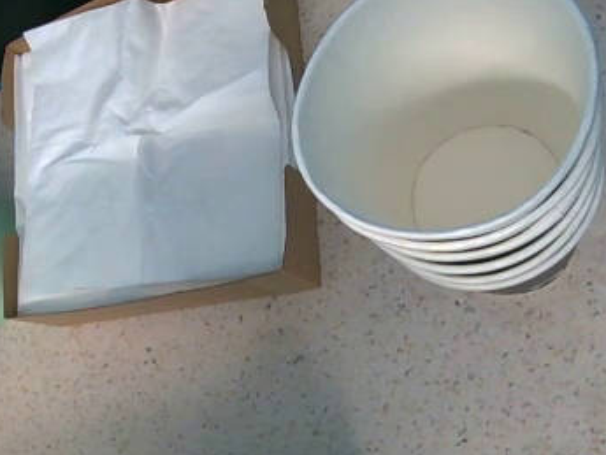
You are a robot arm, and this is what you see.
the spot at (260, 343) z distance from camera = 42.4 centimetres
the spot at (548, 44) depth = 23.1 centimetres
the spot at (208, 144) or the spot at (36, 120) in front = the spot at (208, 144)
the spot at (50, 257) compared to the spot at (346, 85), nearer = the spot at (346, 85)
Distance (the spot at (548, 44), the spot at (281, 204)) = 18.8 centimetres
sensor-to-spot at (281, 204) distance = 39.2 centimetres
